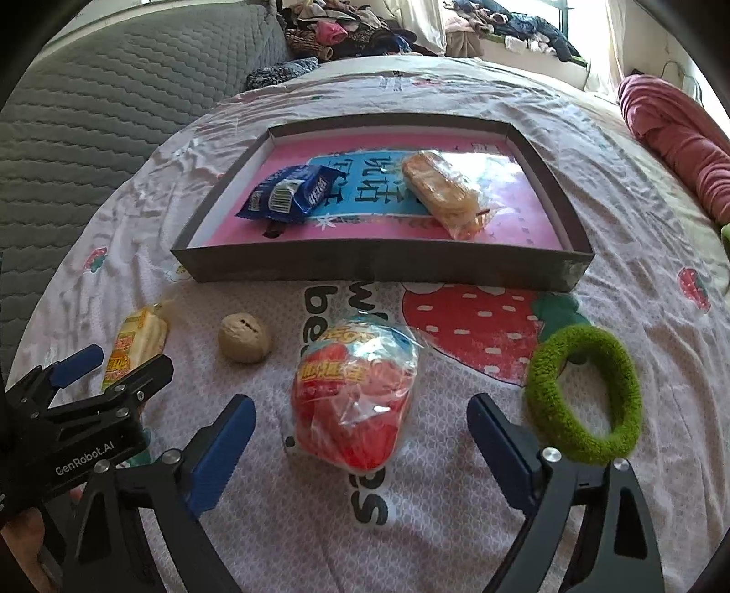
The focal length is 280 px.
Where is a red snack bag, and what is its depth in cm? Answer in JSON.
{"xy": [353, 403], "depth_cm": 9.0}
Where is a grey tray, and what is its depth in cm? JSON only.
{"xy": [378, 269], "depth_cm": 17.3}
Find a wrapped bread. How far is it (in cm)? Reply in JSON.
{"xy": [440, 187], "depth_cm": 17.6}
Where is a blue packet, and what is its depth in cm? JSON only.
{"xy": [292, 194], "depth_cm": 19.7}
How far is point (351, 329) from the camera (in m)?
0.112
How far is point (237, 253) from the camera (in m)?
0.174
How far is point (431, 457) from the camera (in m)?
0.114
